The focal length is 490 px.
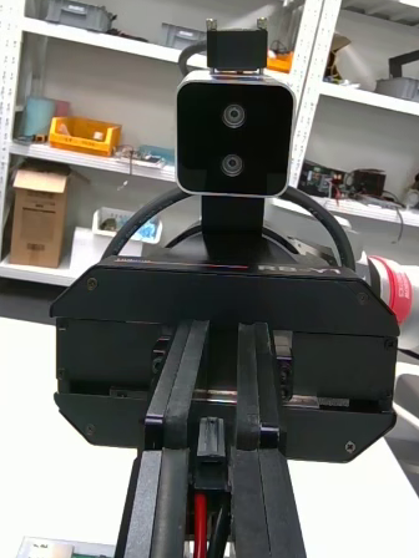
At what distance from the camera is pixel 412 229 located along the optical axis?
9.136ft

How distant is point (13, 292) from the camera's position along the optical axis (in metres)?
2.451

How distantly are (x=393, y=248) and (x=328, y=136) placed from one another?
0.761 metres

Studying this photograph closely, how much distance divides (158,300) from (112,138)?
2.272m

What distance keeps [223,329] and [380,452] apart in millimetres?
707

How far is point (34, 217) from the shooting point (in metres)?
2.314

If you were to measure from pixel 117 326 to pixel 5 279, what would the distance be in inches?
101.73

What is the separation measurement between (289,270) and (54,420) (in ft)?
1.985

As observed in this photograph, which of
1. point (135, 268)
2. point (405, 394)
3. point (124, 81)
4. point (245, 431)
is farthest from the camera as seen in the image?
point (124, 81)

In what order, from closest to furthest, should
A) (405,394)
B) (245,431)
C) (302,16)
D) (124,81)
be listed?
(245,431), (405,394), (302,16), (124,81)

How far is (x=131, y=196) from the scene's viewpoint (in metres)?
2.492

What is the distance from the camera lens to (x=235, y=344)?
15.3cm

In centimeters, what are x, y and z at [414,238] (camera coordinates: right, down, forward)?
(119.3, -23.7, 279.8)

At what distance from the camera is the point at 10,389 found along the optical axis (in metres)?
0.729

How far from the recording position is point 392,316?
0.506 feet

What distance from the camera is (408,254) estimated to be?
2.829 m

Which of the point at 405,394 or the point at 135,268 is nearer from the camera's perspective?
the point at 135,268

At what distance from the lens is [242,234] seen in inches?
8.30

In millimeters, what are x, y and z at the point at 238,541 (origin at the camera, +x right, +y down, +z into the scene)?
(5, 41, 80)

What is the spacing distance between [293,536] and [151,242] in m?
2.326

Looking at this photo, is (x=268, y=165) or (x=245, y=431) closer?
(x=245, y=431)

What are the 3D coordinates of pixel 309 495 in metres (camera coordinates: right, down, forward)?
(0.130, 0.279, 0.647)
